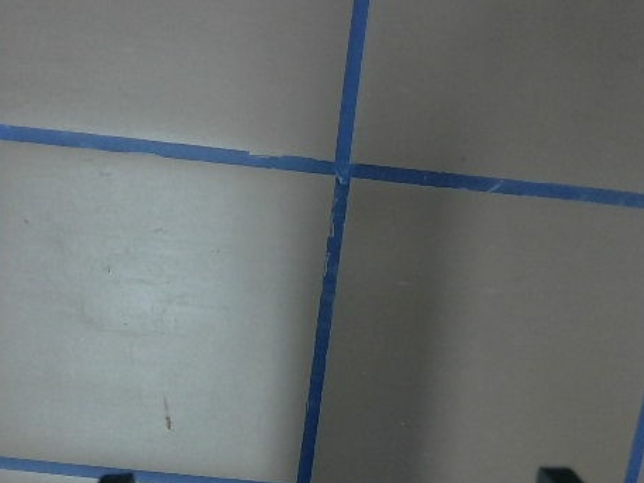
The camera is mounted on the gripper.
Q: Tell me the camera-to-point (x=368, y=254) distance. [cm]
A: 45.1
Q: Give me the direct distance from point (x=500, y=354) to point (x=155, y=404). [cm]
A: 24.9
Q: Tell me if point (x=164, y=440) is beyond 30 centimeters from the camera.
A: Yes
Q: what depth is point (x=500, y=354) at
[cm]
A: 47.1
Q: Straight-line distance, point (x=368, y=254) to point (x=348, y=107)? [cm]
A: 10.0
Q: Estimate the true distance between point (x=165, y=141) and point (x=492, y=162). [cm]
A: 21.8
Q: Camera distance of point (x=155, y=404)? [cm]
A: 46.1
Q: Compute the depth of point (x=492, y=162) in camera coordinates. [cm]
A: 44.5
